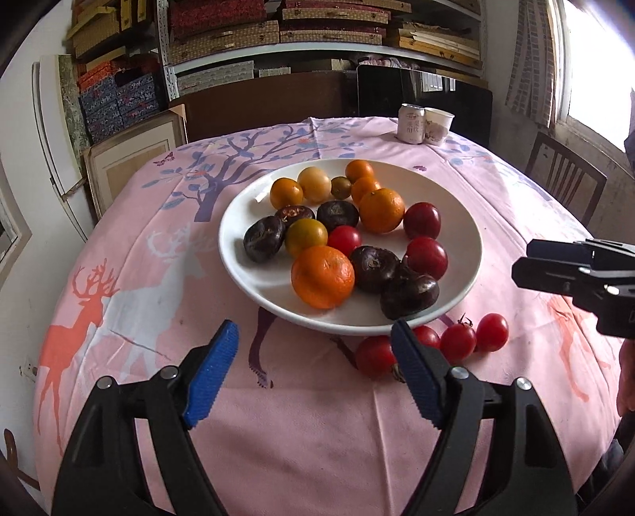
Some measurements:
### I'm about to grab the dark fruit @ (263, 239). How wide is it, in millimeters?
42 mm

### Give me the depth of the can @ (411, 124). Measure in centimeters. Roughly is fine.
45 cm

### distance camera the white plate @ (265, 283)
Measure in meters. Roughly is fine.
0.20 m

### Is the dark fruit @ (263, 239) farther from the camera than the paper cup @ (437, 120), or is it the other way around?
the paper cup

